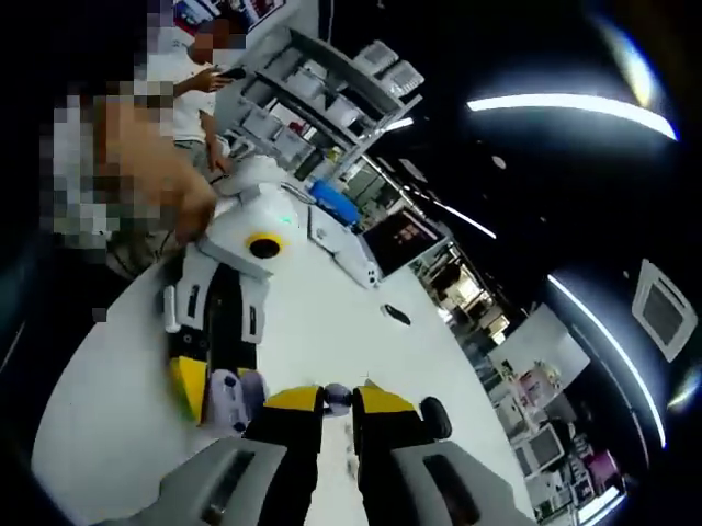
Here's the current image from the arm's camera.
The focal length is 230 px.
What's the distance to the spot at <280, 217> from the camera position in inches?
=> 6.0 inches from the camera.
How far off is the spot at <224, 243> from whoever took this picture in inches?
=> It's roughly 6.0 inches from the lens.
Seen from the camera, which is farther off, the spot at <193, 316> or the spot at <267, 376>?
=> The spot at <267, 376> sits farther back.
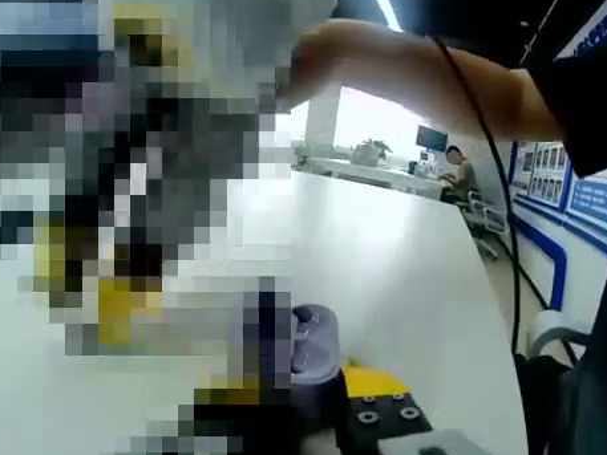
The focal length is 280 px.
What's the distance to the spot at <346, 228> from the camera position in inches?
=> 14.6 inches from the camera.
How far off is the spot at <486, 403> from whoever took this picture in inches?
=> It's roughly 4.0 inches from the lens.
Seen from the camera, which is farther off, the spot at <476, 312> or the spot at <523, 230>?
=> The spot at <523, 230> sits farther back.
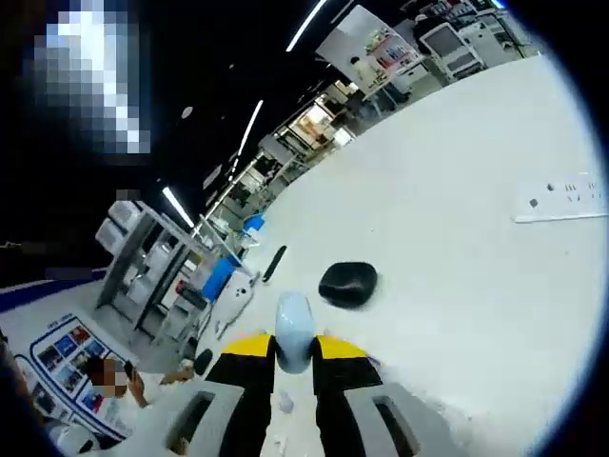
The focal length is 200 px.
What's the distance to the spot at <352, 105> from the camera position in inches?
=> 155.7 inches from the camera.
How far off is the spot at <323, 228> from whoever took this picture in inches?
=> It's roughly 17.9 inches from the lens.
Seen from the camera, which is farther off, the spot at <381, 103> or the spot at <154, 102>?
=> The spot at <381, 103> sits farther back.
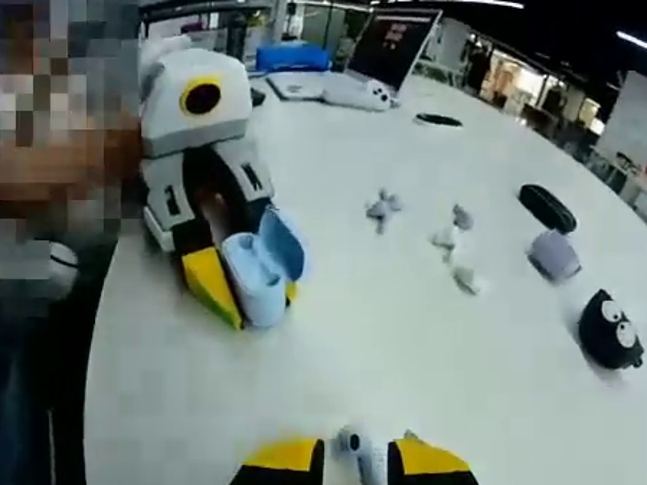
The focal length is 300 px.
What's the distance to the spot at <607, 376> from the camera position in inches?
=> 5.8 inches from the camera.
How far off is the spot at <205, 400> from whoever took this picture in inches?
=> It's roughly 5.1 inches from the lens.
Seen from the camera, which is farther off, the spot at <407, 120> or the spot at <532, 284>?
=> The spot at <407, 120> sits farther back.
